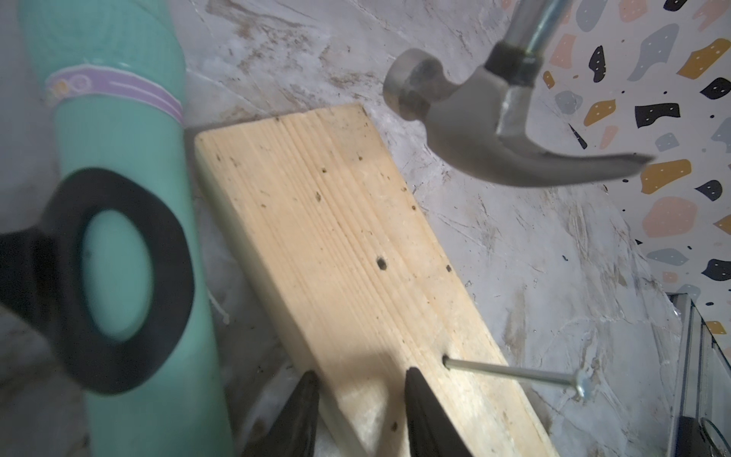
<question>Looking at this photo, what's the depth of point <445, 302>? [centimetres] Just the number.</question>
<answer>11.9</answer>
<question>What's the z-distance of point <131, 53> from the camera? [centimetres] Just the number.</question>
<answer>8.6</answer>
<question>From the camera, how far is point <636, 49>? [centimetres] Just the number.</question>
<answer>34.5</answer>
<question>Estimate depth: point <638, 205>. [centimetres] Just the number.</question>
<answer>39.5</answer>
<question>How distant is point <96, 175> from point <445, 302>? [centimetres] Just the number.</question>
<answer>13.1</answer>
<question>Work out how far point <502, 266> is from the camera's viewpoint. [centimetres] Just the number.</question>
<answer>20.8</answer>
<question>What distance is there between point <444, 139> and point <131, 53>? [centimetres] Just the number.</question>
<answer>10.8</answer>
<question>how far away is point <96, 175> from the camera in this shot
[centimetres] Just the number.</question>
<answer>7.3</answer>
